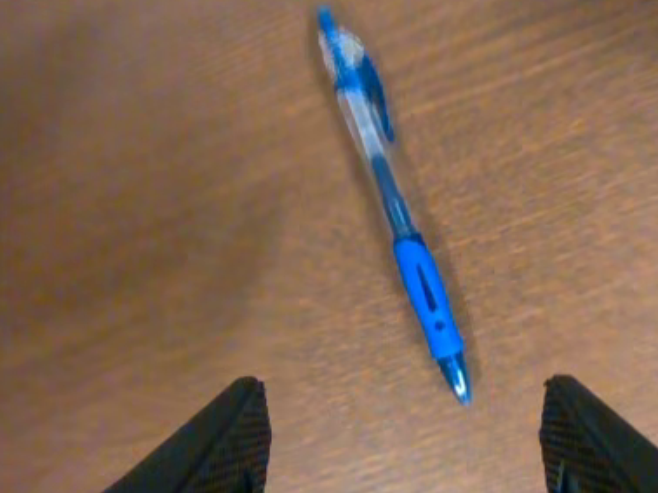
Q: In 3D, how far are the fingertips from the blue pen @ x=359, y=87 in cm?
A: 12.9 centimetres
